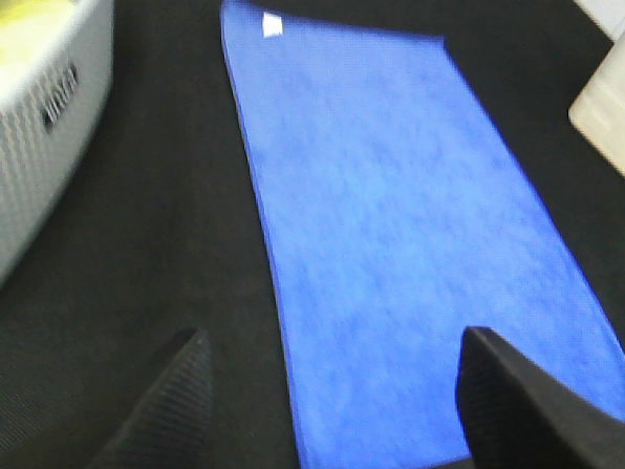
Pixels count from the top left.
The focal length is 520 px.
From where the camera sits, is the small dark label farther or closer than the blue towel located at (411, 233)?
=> closer
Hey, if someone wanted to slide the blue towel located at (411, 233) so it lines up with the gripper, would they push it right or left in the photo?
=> left
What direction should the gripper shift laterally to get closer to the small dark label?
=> left
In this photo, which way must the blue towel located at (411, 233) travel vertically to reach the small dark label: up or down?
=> up
